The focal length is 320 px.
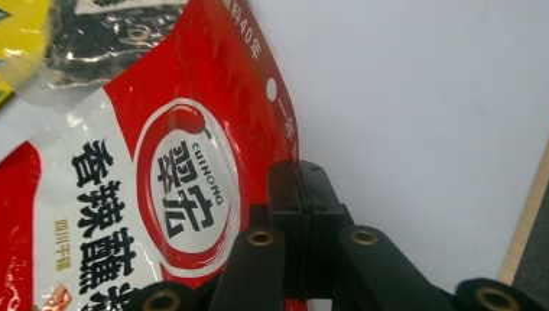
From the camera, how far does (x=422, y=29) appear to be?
278 mm

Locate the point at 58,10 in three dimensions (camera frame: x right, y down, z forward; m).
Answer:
(-0.172, -0.115, 0.247)

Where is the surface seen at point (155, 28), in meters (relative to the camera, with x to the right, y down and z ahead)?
(-0.089, -0.095, 0.234)

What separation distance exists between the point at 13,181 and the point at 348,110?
0.218 meters

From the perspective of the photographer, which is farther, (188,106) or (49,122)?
(49,122)

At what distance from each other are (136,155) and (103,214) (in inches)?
1.47

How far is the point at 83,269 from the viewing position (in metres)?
0.162

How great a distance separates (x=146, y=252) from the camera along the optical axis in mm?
163

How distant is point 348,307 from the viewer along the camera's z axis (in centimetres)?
6.7

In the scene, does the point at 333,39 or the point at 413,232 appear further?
the point at 333,39

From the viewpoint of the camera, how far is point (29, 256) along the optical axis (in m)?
0.162

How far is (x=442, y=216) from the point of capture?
0.194 metres

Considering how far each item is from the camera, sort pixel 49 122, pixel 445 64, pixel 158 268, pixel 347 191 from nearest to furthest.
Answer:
pixel 158 268 < pixel 347 191 < pixel 49 122 < pixel 445 64

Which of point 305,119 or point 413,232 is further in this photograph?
point 305,119

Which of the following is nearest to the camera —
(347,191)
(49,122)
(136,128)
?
(136,128)

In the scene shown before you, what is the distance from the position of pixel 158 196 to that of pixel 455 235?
6.87 inches

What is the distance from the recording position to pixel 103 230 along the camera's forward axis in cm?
16.8

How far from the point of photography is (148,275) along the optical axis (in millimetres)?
159

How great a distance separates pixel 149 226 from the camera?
0.545 feet

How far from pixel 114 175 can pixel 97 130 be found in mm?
31

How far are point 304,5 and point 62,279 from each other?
280 millimetres

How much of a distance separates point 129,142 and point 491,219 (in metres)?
0.223

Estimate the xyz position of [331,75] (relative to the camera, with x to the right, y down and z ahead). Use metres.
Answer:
(0.045, -0.062, 0.249)
